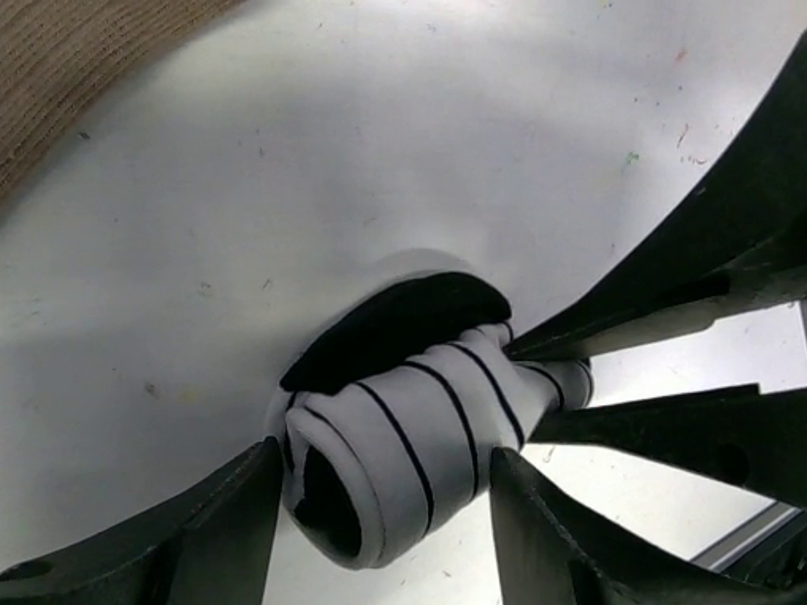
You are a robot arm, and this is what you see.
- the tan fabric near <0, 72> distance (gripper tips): 10.3 cm.
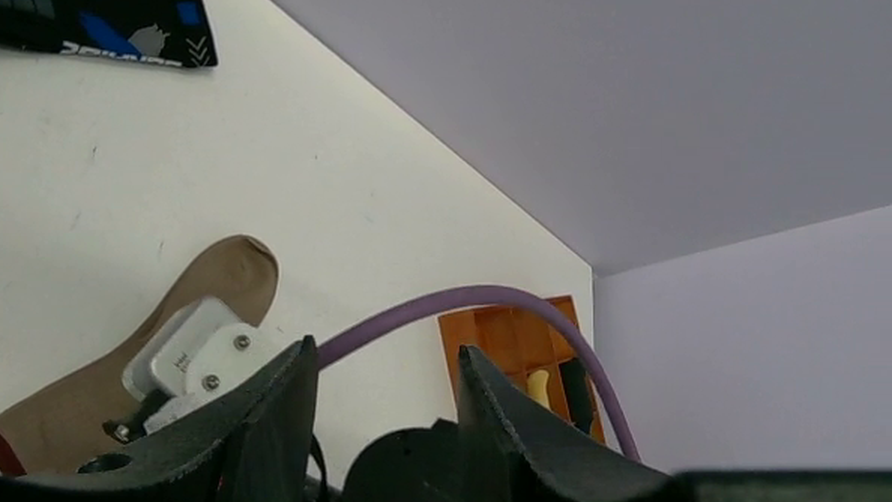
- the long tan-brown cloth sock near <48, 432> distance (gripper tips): 33.8 cm.
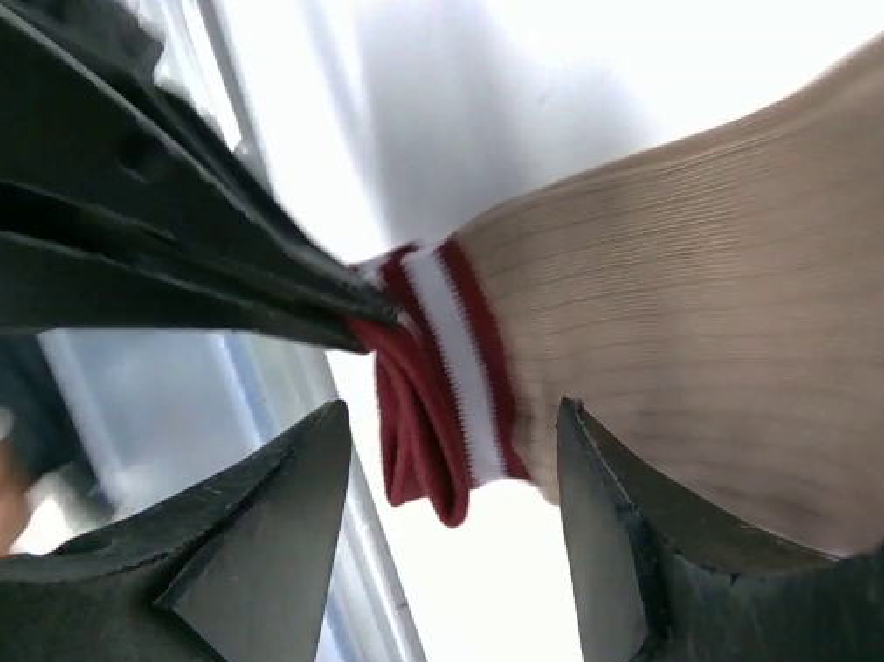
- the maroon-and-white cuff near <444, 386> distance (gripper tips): 3.1 cm.
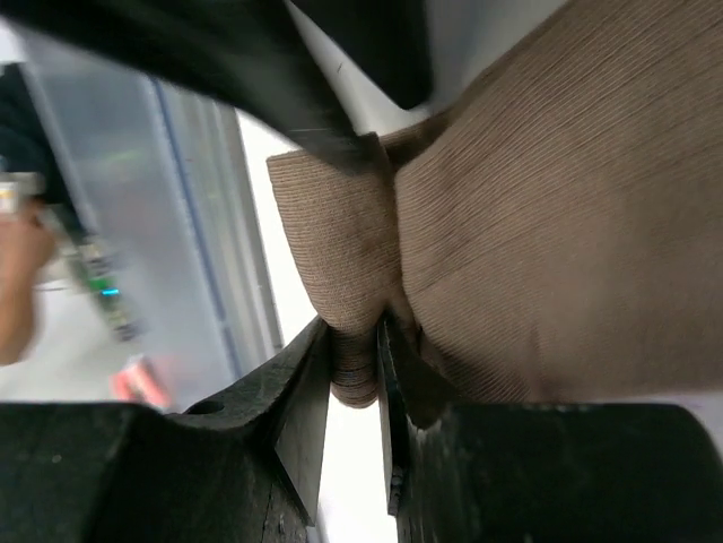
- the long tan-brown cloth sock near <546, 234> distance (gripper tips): 7.2 cm.
